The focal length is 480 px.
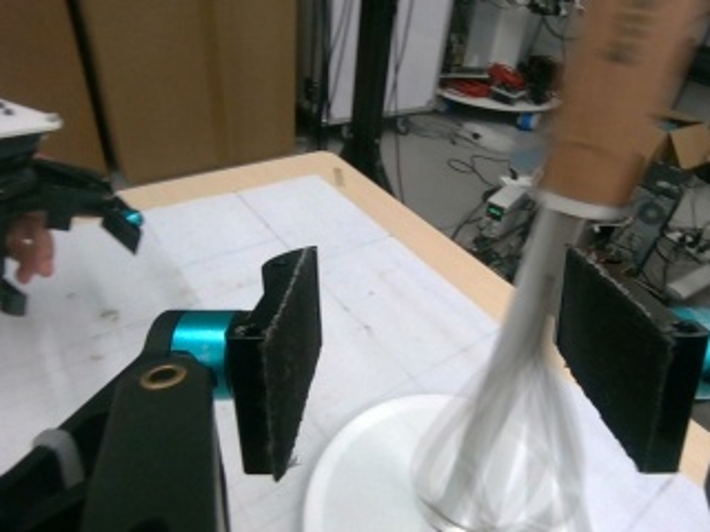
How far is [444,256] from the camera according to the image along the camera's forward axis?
63.1cm

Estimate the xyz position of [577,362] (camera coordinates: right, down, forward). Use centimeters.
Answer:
(4.5, 1.9, 9.3)

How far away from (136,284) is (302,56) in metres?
1.901

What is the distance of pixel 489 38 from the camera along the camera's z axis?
2897 mm

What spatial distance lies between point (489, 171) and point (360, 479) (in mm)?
2211

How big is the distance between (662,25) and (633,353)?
11.6 cm

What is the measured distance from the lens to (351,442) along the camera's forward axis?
374 millimetres

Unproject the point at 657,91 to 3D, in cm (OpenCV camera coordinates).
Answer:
(9.8, -5.6, 14.8)

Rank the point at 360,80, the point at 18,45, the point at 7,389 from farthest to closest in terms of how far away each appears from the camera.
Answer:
the point at 18,45
the point at 360,80
the point at 7,389

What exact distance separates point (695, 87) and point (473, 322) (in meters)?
3.007

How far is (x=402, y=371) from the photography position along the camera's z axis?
0.449m

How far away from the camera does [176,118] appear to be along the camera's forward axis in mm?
1845

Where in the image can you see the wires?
[513,400]

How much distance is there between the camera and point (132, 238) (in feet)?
1.325

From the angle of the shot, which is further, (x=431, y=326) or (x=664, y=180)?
(x=664, y=180)

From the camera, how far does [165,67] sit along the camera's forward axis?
173.1cm

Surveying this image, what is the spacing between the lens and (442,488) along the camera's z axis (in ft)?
1.132

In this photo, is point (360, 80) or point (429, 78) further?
point (429, 78)
